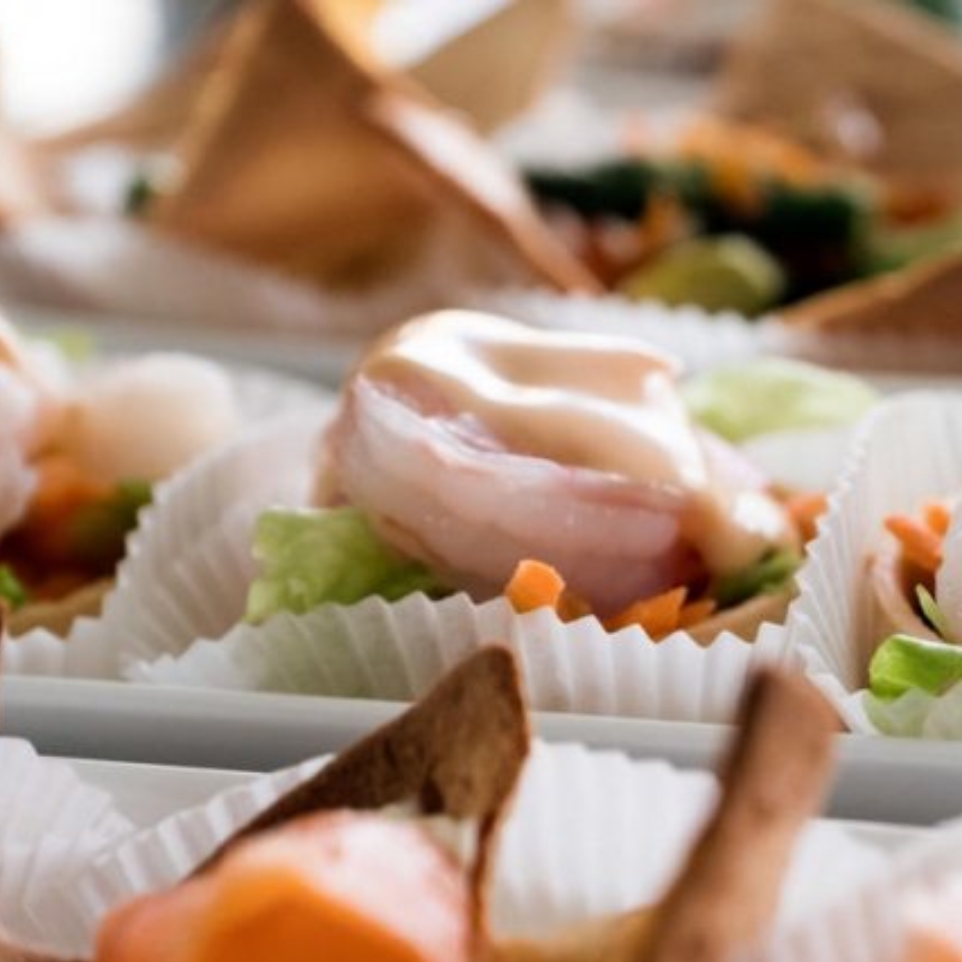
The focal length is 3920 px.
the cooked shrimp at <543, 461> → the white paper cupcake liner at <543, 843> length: 2.9 in
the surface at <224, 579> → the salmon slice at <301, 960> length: 5.3 in
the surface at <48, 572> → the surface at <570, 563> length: 2.7 in
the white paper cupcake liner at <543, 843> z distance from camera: 11.7 in
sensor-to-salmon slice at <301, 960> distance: 10.4 in
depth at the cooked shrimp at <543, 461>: 14.3 in
